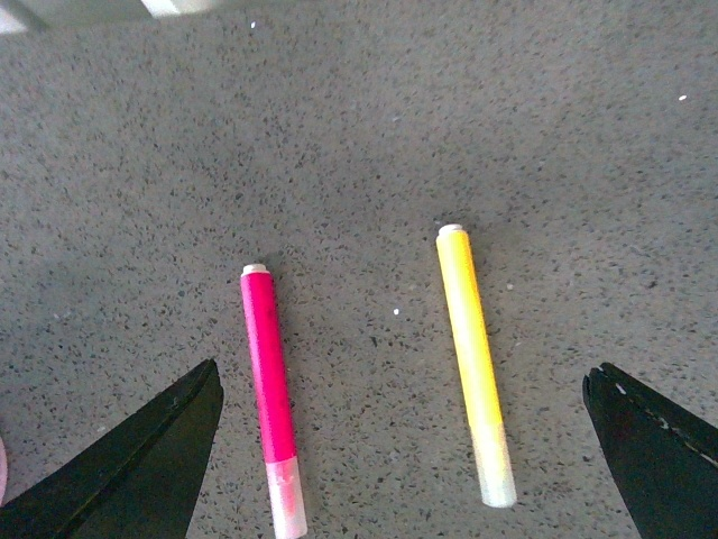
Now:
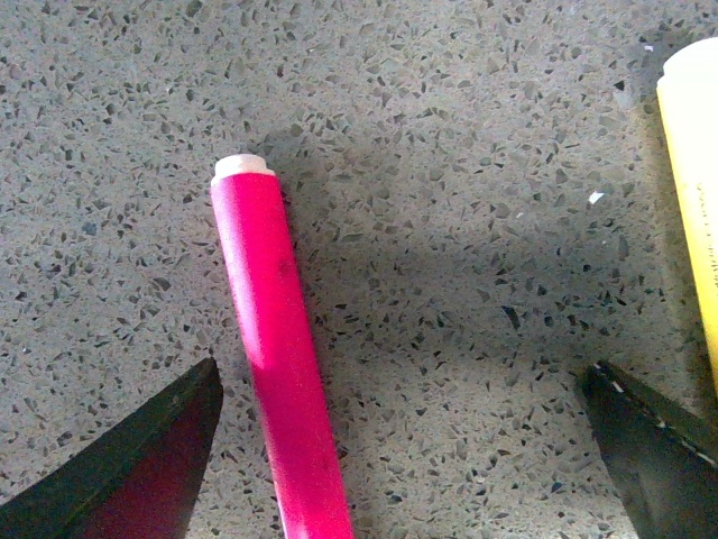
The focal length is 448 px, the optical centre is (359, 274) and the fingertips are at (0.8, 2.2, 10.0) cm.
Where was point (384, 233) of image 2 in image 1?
[317, 300]
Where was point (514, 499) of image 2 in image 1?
[372, 429]
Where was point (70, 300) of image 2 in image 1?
[168, 327]
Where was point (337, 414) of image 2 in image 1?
[291, 385]
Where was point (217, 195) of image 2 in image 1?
[242, 281]
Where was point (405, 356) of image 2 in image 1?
[324, 358]
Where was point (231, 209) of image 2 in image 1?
[249, 287]
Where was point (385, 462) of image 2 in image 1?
[312, 409]
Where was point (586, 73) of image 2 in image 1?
[410, 232]
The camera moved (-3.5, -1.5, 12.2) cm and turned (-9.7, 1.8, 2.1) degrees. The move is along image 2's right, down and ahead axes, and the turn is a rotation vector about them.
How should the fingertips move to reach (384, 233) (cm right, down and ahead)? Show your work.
Same point in image 1: (317, 300)
Lens distortion: small
With the camera's turn undone = (317, 300) rotated by (9.7, -1.8, -2.1) degrees = (302, 226)
Parallax in x = 302 - 384 = -82 px
Pixels from centre = 302 - 359 = -57 px
Depth = (focal length * move right - pixels from centre * move ahead) / parallax = (448 * (-3.5) - (-57) * 12.2) / (-82) = (-1568 - (-695.4)) / (-82) = -872.6 / (-82) = 10.6 cm
Right of the camera = (x - centre x) * depth / focal length = (384 - 359) * 10.6 / 448 = 0.6 cm
Down from the camera = (y - centre y) * depth / focal length = (233 - 274) * 10.6 / 448 = -1.0 cm
Offset = (right, down, depth) - fingertips = (0.6, -1.0, 10.6) - (0.8, 2.2, 10.0) = (-0.2, -3.2, 0.6) cm
Between the fingers? no
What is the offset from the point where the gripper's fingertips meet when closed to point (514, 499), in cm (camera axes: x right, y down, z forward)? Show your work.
Same point in image 1: (372, 429)
Lens distortion: small
With the camera's turn undone = (372, 429) rotated by (9.7, -1.8, -2.1) degrees = (362, 348)
Parallax in x = 362 - 514 = -152 px
Pixels from centre = 362 - 359 = 3 px
Depth = (focal length * move right - pixels from centre * move ahead) / parallax = (448 * (-3.5) - 3 * 12.2) / (-152) = (-1568 - 36.6) / (-152) = -1604.6 / (-152) = 10.6 cm
Right of the camera = (x - centre x) * depth / focal length = (514 - 359) * 10.6 / 448 = 3.7 cm
Down from the camera = (y - centre y) * depth / focal length = (499 - 274) * 10.6 / 448 = 5.3 cm
Offset = (right, down, depth) - fingertips = (3.7, 5.3, 10.6) - (0.8, 2.2, 10.0) = (2.9, 3.1, 0.6) cm
Between the fingers? no
